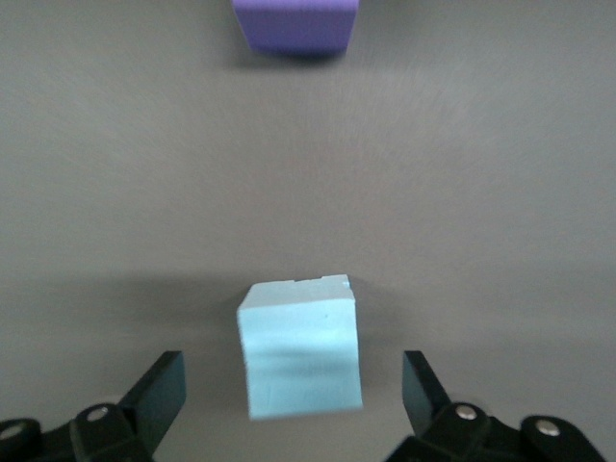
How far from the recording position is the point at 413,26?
236mm

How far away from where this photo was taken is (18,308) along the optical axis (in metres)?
0.25

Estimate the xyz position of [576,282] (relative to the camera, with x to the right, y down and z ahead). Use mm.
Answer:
(183, 34, 254)

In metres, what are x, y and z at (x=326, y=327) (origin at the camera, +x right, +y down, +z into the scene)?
(0.008, 0.045, 0.175)

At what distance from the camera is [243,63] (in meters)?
0.24

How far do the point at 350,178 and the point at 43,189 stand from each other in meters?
0.20

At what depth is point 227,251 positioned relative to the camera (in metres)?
0.25

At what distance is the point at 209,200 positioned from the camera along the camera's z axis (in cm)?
24.5

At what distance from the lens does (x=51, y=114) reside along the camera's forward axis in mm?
239

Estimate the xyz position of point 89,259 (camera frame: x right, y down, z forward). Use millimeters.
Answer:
(-149, 18, 248)

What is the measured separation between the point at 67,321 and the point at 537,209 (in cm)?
32.8

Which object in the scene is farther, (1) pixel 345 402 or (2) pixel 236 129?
(2) pixel 236 129

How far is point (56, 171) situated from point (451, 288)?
0.28 m

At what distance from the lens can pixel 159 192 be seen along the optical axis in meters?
0.24

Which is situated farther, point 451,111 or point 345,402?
point 451,111

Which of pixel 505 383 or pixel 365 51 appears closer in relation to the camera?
pixel 365 51

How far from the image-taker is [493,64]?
239 millimetres

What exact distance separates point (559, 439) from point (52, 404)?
0.990 feet

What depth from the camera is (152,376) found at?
129 mm

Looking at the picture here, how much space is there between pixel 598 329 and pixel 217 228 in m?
0.27

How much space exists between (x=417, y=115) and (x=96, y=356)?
27.1cm
